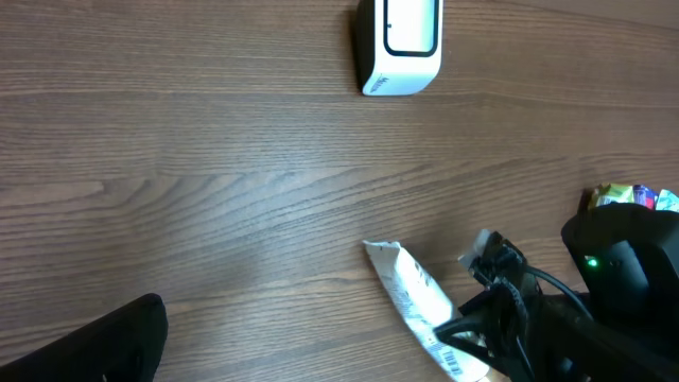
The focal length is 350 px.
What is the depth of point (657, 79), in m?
0.675
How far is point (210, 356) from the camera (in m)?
0.337
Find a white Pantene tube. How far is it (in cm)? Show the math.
Pixel: (422, 304)
Endpoints: (406, 322), (444, 295)
Size in the image = √((444 − 406)² + (322 − 295)²) = 47 px
Actual size ≈ 5.2 cm
Distance = focal length × actual size / size in the image = 350 × 5.2 / 47 = 38.7 cm
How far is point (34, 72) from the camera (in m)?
0.313
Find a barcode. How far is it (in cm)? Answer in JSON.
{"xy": [447, 354], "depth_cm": 39.6}
